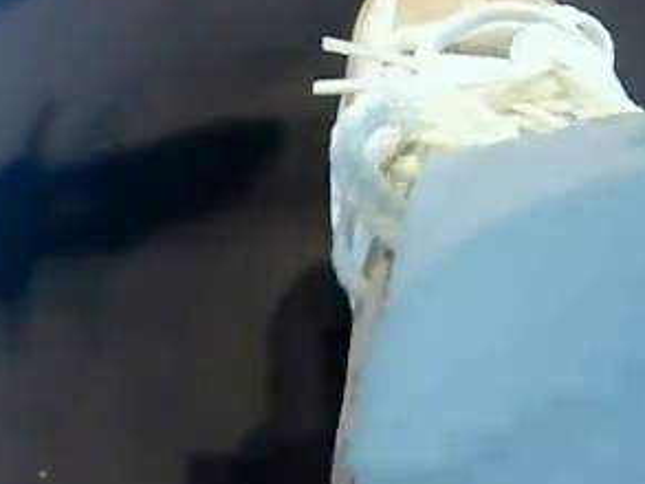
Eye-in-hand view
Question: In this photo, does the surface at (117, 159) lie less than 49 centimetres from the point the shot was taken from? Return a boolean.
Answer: true

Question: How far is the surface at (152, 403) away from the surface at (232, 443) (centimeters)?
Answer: 3.9 centimetres

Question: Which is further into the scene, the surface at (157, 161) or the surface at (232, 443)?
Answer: the surface at (157, 161)

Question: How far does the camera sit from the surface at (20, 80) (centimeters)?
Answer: 24.4 centimetres

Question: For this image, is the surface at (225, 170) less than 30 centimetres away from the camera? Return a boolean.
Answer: true

